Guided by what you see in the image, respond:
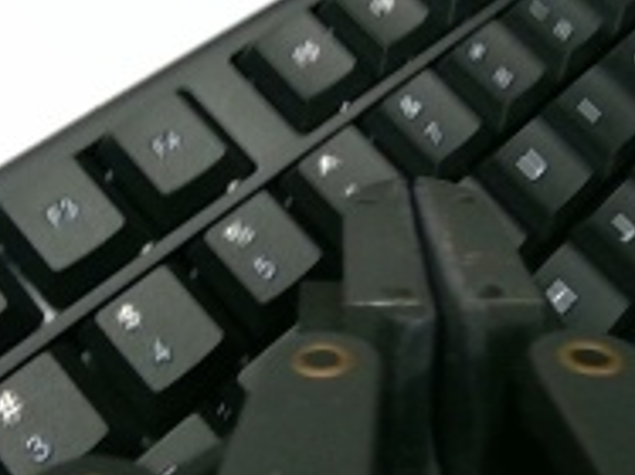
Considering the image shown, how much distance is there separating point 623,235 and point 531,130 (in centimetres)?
2.4

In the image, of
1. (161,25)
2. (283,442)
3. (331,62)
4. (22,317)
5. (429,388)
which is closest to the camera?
(283,442)

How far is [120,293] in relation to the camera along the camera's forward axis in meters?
0.108

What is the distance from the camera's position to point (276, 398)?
0.212 feet

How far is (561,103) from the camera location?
131 mm

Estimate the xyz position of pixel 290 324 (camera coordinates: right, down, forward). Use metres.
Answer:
(-0.004, 0.013, 0.111)

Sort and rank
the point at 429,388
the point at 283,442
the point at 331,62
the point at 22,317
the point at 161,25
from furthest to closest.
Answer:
the point at 161,25 > the point at 331,62 > the point at 22,317 > the point at 429,388 > the point at 283,442

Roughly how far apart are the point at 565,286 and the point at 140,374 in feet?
0.217

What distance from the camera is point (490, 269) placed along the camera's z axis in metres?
0.080

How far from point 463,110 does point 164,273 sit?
5.8 cm

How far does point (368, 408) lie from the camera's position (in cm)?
6.3

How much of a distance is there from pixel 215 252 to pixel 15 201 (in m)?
0.029

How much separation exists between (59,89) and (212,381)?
0.070 m

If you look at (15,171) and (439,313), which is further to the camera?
(15,171)

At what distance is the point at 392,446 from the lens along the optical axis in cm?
7.9

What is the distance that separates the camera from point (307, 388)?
6.6cm

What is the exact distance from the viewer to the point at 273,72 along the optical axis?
12.3 cm

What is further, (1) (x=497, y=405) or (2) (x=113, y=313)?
(2) (x=113, y=313)

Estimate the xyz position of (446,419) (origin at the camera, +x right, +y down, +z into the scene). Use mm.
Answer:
(14, 20, 81)

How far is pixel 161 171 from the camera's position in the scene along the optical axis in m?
0.112

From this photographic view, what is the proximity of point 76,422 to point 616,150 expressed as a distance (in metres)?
0.098

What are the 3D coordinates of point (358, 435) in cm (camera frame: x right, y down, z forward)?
(0.3, 1.6, 6.0)

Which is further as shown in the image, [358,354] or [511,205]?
[511,205]
